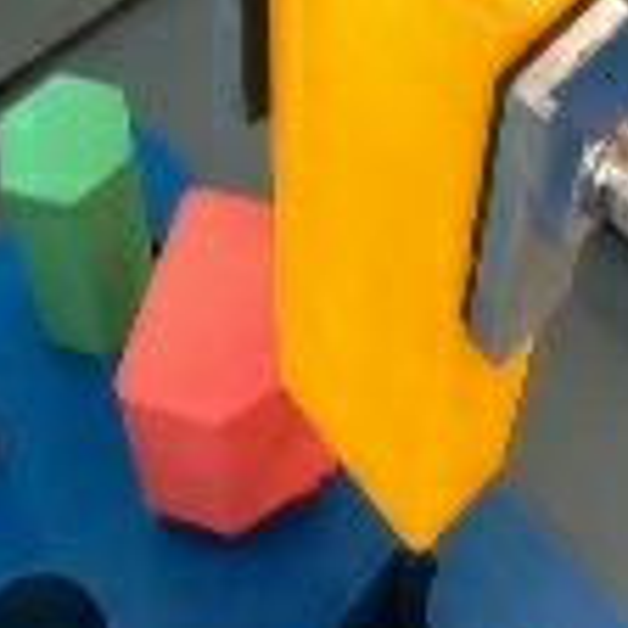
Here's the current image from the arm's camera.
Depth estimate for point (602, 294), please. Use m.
0.346 metres
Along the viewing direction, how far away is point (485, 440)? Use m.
0.172 metres
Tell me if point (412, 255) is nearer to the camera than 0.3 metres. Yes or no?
yes
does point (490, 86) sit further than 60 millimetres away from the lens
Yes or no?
yes
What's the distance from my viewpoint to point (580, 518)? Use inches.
11.8 inches
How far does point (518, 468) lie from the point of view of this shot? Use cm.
30.9 centimetres
